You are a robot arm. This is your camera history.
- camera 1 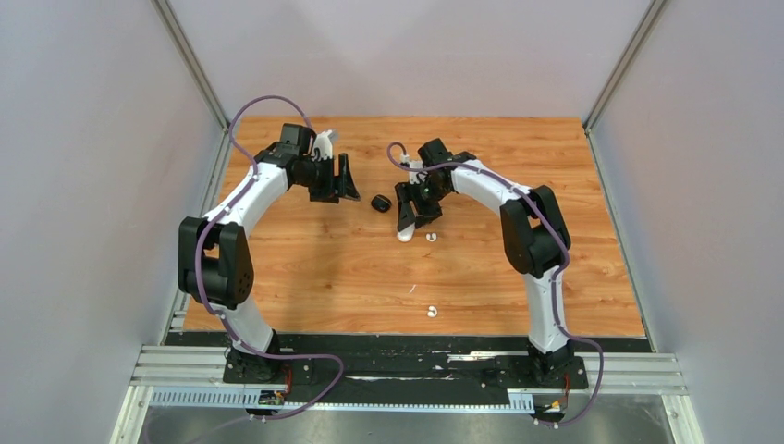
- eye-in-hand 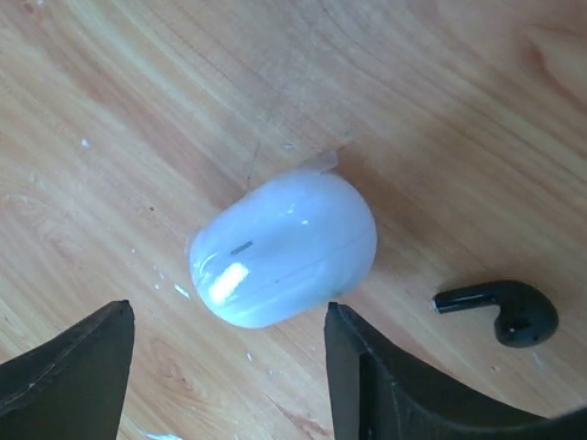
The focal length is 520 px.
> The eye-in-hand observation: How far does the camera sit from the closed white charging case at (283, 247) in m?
Estimated at 0.143 metres.
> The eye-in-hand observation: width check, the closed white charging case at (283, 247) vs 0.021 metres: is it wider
Yep
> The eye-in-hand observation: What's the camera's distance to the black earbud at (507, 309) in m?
I'd estimate 0.137 metres.
